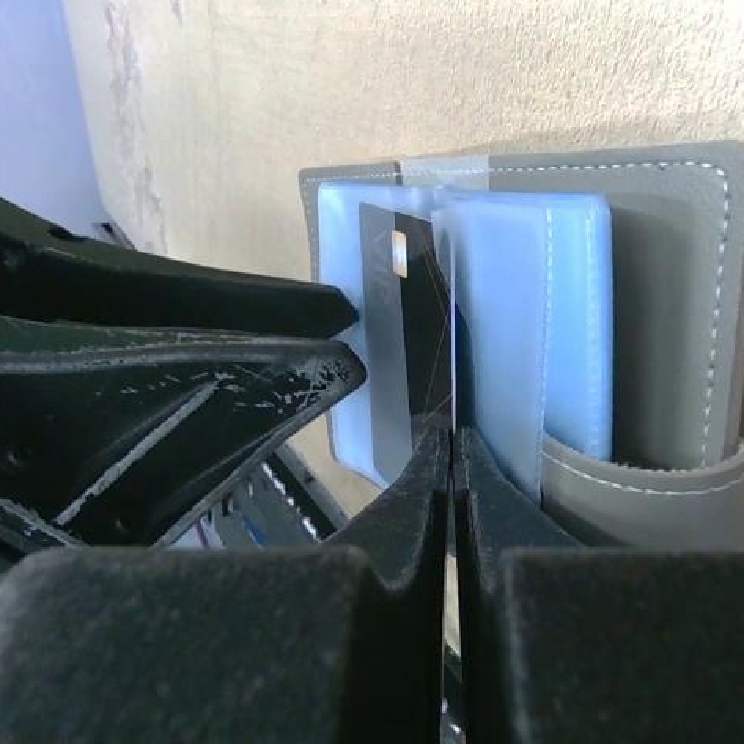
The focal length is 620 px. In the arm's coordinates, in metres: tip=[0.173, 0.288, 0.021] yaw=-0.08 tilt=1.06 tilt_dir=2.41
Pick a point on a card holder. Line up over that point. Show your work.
Card holder: pixel (686, 202)
Where the gripper would land: (494, 427)
Gap right in the picture ≈ 0.053 m
Gap up in the picture ≈ 0.058 m
Picture right, in the arm's axes = (cos(yaw), sin(yaw)) = (cos(-0.08), sin(-0.08)) = (0.997, -0.080)
Picture up, in the arm's axes = (-sin(yaw), cos(yaw)) = (0.080, 0.997)
Move = gap right × picture right + gap up × picture up = 0.053 × (0.997, -0.080) + 0.058 × (0.080, 0.997) = (0.057, 0.054) m
Goal = tip + move = (0.173, 0.288) + (0.057, 0.054) = (0.230, 0.342) m
Length of the move = √(0.057² + 0.054²) = 0.079 m
Lined up to begin with (within 0.02 m)? 0.079 ≥ 0.02, so no
